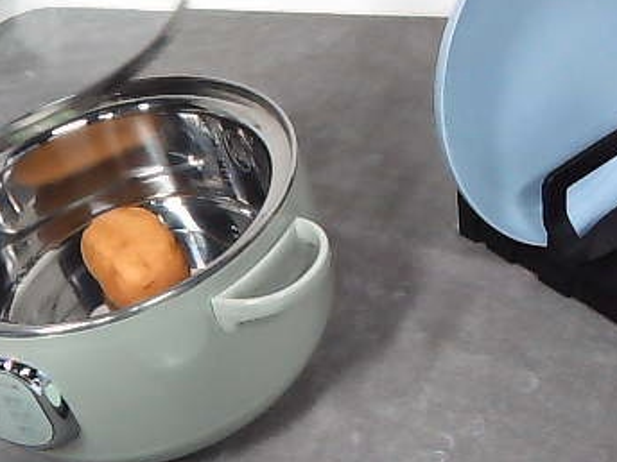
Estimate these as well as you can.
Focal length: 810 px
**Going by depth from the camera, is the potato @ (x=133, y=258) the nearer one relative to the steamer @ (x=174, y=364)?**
No.

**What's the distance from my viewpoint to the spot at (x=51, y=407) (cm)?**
Approximately 40.6 cm.

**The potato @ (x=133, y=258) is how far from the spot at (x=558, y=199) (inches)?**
Approximately 10.1 in.

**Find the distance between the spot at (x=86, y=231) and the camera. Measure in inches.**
Approximately 20.0 in.

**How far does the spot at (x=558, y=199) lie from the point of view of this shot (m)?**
Approximately 0.506 m.

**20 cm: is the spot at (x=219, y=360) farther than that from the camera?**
Yes.

